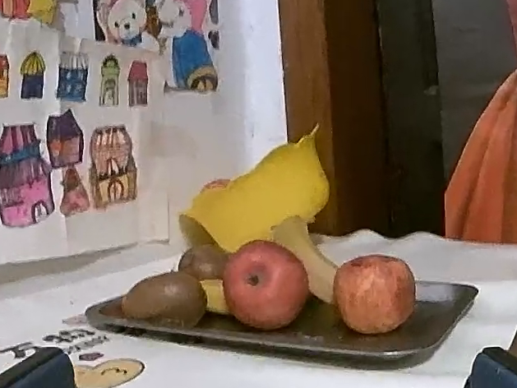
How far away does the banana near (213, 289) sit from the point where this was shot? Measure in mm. about 518 millimeters
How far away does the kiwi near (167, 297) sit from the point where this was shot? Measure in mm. about 479 millimeters
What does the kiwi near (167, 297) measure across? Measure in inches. about 1.6 inches
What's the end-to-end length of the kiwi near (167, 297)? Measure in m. about 0.065 meters
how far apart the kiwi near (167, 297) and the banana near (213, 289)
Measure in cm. about 5.1 centimeters
